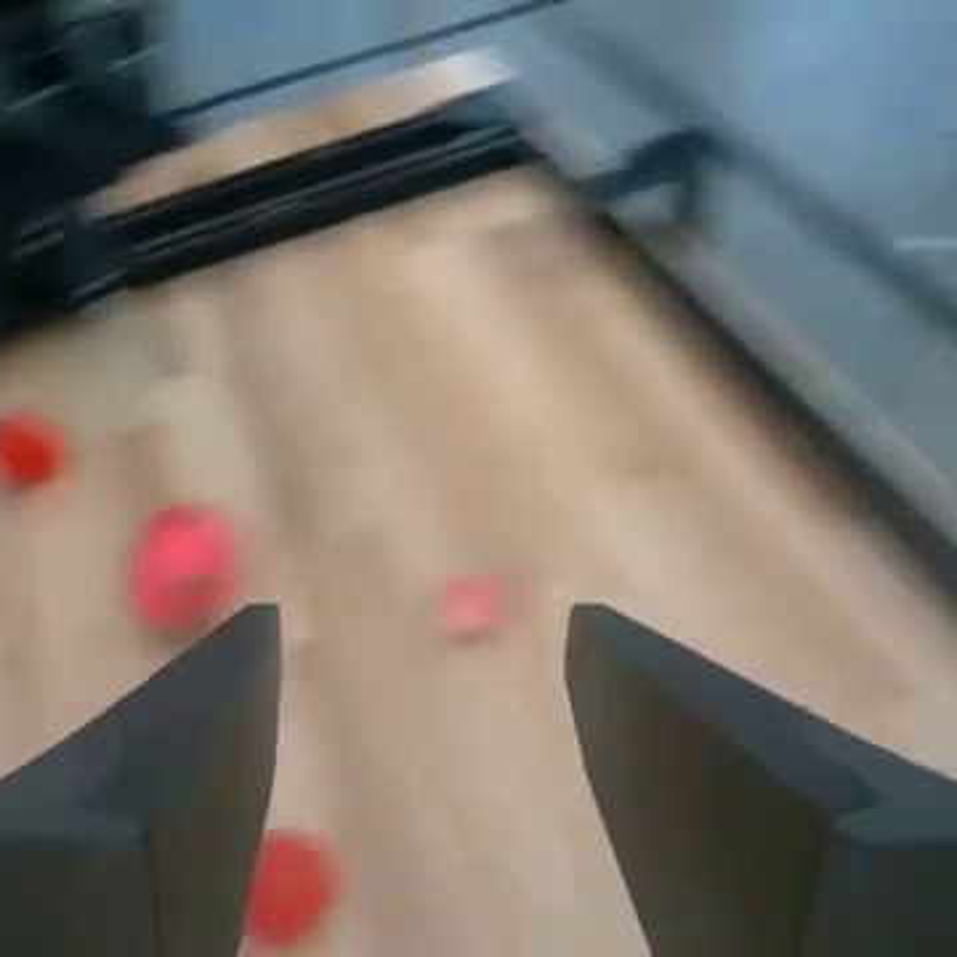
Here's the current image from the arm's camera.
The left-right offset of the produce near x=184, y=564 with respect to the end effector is 9 cm to the left.
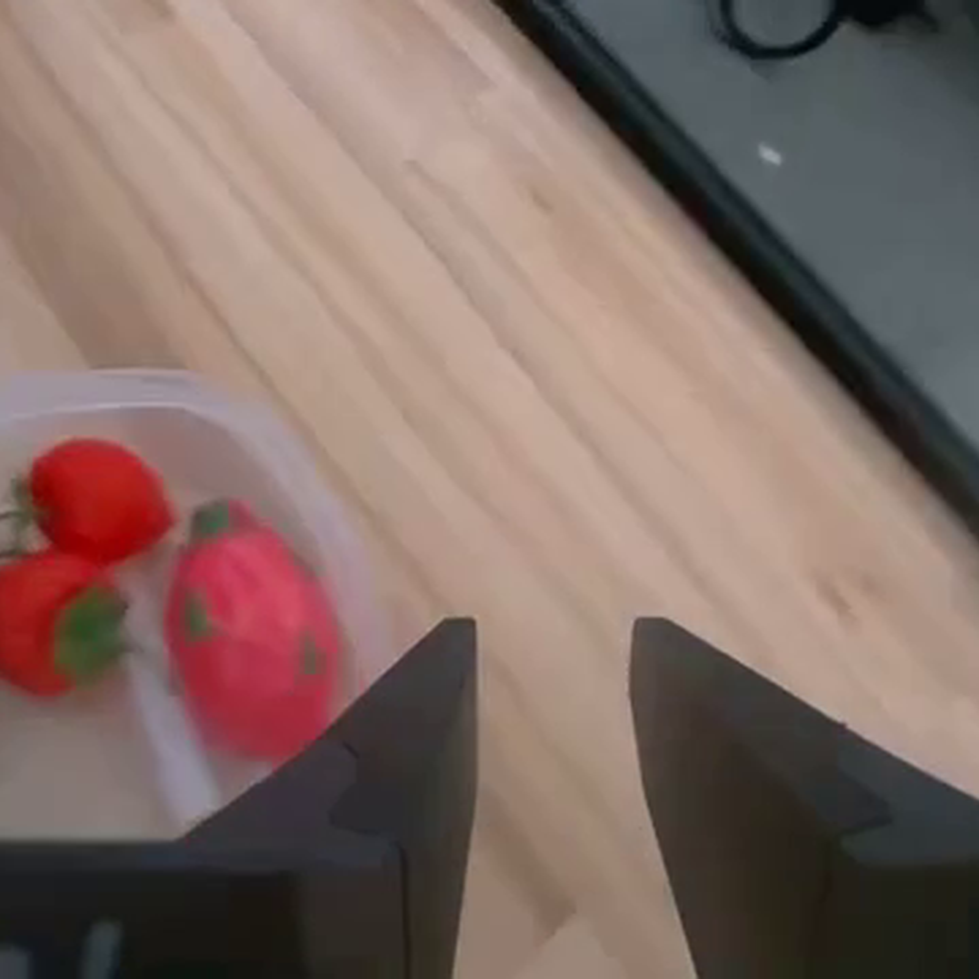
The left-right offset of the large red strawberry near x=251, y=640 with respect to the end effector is 7 cm to the left.
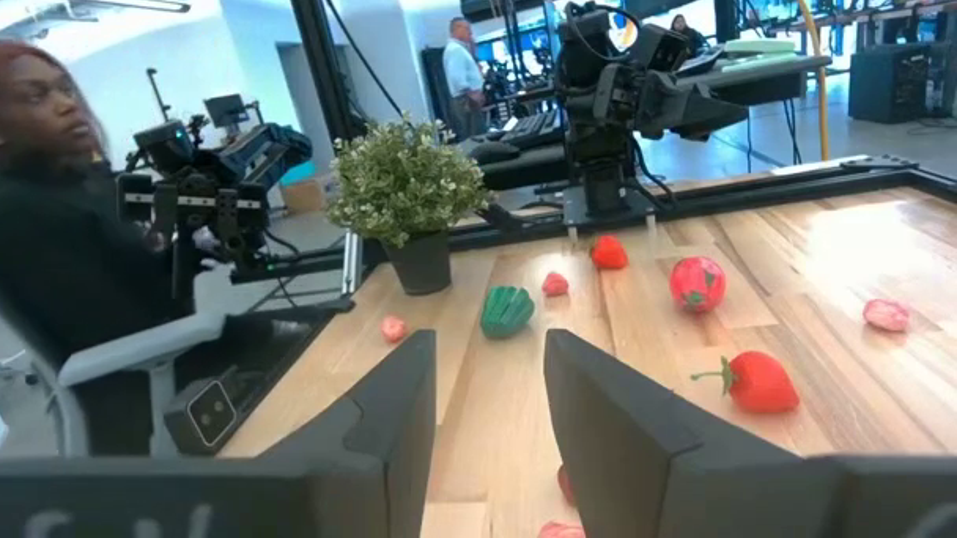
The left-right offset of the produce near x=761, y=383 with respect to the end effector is 19 cm to the right.
